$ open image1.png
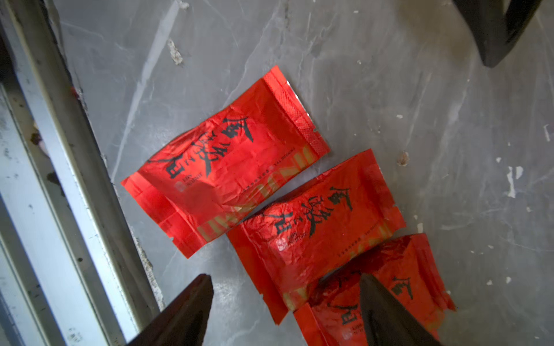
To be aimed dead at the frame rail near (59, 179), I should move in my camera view up.
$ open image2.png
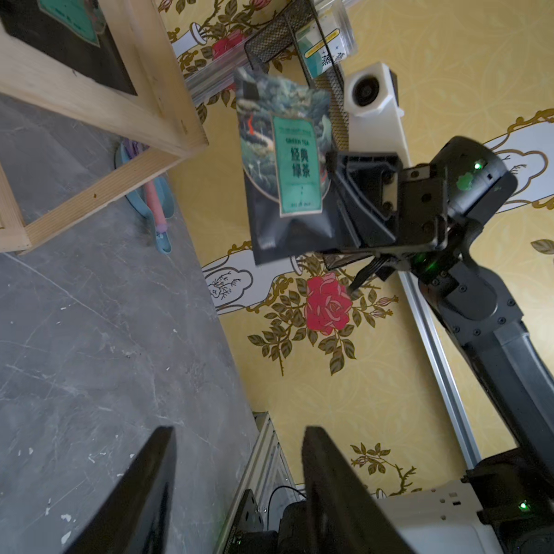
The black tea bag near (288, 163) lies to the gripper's right.
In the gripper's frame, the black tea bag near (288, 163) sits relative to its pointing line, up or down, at 2.4 in up.
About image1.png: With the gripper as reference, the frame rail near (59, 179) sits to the left.
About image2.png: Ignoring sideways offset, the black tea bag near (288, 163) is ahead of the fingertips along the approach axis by 4.3 in.
